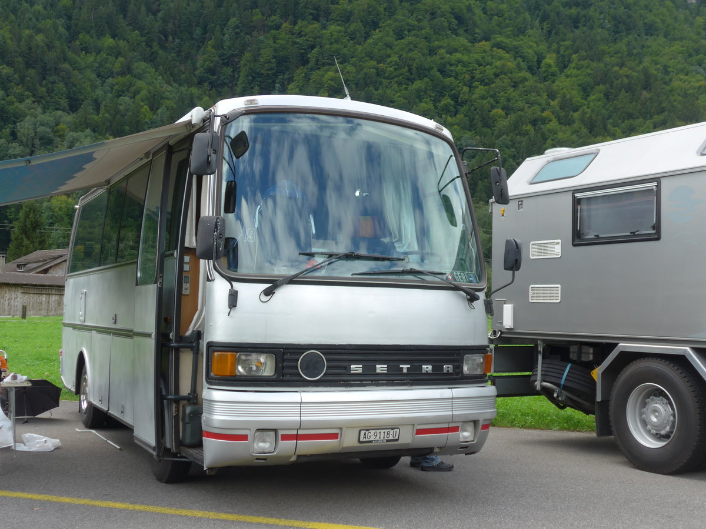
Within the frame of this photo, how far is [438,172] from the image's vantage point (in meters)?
6.65

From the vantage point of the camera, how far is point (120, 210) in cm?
845

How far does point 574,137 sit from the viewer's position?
77.2 meters

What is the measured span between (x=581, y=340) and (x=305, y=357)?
4.54 meters

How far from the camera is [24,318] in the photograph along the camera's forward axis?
54812 millimetres

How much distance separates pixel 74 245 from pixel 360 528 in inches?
281

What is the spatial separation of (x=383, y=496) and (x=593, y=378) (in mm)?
3747

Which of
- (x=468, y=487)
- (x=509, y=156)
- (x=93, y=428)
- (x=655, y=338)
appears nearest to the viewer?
(x=468, y=487)

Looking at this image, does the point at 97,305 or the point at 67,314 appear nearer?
the point at 97,305

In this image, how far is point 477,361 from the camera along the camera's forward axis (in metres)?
6.36

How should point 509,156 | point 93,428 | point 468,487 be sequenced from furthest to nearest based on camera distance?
point 509,156 > point 93,428 > point 468,487

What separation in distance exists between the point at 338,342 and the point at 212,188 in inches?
56.7

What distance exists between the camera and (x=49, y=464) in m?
7.75

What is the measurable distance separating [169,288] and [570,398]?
5128 mm

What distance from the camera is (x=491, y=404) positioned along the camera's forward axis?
6.35 metres

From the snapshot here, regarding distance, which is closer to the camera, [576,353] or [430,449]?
[430,449]

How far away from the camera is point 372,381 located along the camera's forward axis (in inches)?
228

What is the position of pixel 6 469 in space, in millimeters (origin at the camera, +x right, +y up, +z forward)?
(-3204, -1903, 7438)

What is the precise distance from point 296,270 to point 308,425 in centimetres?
109

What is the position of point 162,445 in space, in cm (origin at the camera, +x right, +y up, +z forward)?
(-152, -144, 639)

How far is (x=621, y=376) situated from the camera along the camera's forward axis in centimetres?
850

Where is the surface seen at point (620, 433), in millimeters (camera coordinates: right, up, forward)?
(2786, -1763, 8375)

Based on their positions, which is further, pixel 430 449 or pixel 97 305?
pixel 97 305
